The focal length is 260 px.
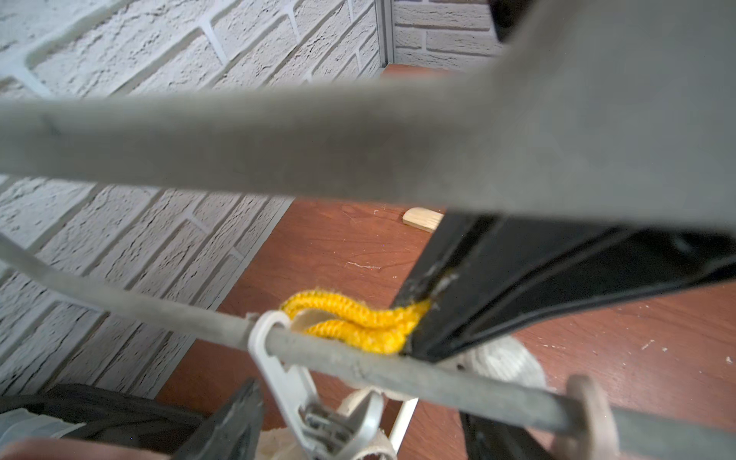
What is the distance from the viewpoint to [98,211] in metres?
0.29

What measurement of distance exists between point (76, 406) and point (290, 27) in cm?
50.7

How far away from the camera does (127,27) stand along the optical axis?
0.848 feet

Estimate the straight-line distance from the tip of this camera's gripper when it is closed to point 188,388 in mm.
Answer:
384

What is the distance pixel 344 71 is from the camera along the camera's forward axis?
561 millimetres

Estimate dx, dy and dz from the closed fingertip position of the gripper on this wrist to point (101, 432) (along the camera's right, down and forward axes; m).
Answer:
(-0.190, 0.082, 0.091)

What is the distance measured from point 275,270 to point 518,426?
398 millimetres

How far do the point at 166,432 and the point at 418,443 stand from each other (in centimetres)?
24.6

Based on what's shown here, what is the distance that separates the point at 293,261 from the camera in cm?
42.4

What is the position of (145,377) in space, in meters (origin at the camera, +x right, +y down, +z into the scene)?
(-0.309, 0.187, 0.367)

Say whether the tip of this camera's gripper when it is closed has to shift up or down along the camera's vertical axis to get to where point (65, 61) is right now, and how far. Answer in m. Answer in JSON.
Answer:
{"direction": "up", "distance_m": 0.199}

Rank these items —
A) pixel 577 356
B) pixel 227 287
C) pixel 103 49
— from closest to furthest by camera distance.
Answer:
pixel 103 49, pixel 577 356, pixel 227 287

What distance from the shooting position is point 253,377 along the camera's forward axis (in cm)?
35.0

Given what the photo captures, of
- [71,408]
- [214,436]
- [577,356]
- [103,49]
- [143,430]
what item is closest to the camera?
[214,436]

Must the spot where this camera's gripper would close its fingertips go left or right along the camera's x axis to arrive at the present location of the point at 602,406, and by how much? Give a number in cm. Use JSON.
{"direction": "right", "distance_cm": 5.8}

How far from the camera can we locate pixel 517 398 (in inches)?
2.61

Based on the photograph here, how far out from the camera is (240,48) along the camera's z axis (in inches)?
14.01

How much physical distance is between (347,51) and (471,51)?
0.29m

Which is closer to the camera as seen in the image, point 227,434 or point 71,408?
point 227,434

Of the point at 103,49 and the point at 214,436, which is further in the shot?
the point at 103,49

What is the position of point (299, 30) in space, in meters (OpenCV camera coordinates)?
(-0.104, -0.321, 0.428)

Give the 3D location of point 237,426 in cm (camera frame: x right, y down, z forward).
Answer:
(-3.6, 5.1, 7.4)

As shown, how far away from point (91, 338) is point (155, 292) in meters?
0.07

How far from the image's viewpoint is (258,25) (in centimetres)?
36.6

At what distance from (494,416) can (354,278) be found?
32.9 cm

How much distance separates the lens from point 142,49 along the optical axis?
27.4 cm
